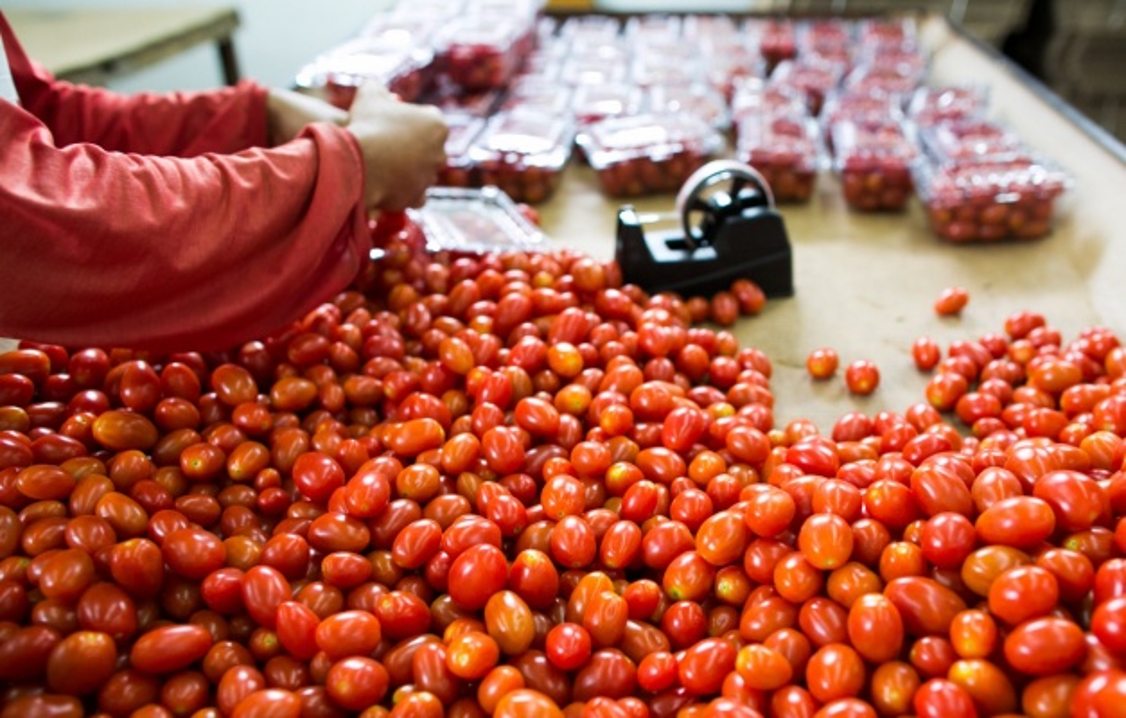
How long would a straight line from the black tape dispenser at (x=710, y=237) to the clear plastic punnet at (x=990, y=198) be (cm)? about 29.2 centimetres
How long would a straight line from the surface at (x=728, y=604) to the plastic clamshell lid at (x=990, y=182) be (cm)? about 62.7 centimetres
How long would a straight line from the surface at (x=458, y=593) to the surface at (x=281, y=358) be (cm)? about 29.9 centimetres
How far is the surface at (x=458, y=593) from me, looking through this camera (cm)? about 85.6 centimetres
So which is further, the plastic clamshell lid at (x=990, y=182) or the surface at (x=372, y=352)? the plastic clamshell lid at (x=990, y=182)
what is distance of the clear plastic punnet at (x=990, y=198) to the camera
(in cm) about 129.8 centimetres
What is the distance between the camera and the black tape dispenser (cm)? about 121.9 centimetres
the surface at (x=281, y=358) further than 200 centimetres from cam nope
